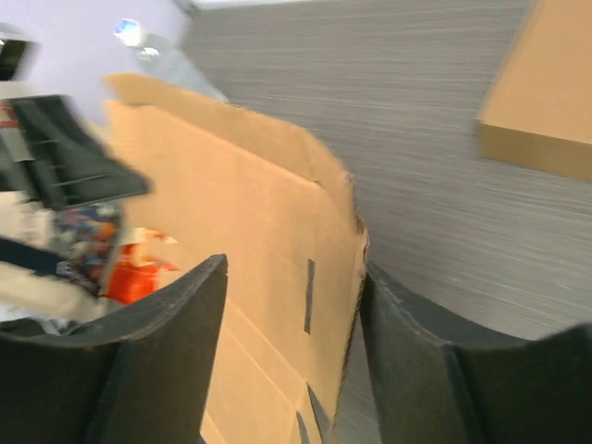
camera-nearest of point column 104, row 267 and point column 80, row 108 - point column 104, row 267
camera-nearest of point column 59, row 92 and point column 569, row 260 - point column 569, row 260
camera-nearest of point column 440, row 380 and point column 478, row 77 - point column 440, row 380
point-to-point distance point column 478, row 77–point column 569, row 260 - 0.250 meters
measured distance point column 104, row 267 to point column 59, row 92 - 0.384 meters
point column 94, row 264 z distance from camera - 0.603 meters
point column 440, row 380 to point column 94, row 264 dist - 0.651 meters
